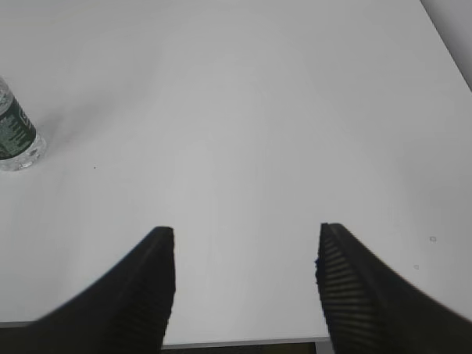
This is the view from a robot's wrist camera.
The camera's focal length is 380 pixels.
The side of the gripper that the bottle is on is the left.
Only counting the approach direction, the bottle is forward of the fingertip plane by 291 mm.
